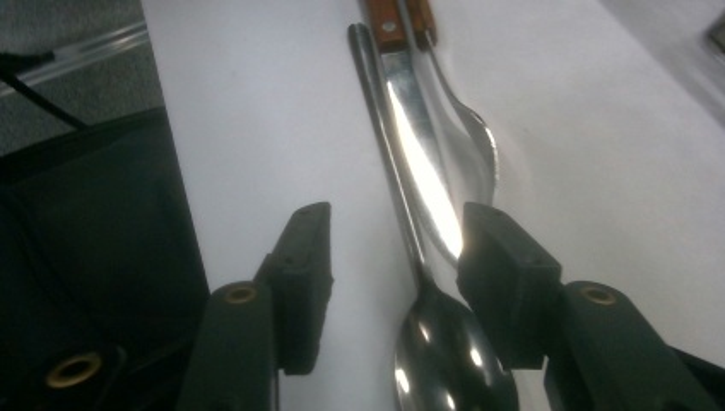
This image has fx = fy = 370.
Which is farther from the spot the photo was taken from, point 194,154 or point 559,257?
Point 194,154.
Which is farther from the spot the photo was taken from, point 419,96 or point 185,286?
Point 185,286.
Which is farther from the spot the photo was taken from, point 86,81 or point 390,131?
Point 86,81.
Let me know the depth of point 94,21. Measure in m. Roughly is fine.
Approx. 1.10 m.
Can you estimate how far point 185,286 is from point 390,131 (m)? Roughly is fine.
Approx. 0.13 m.
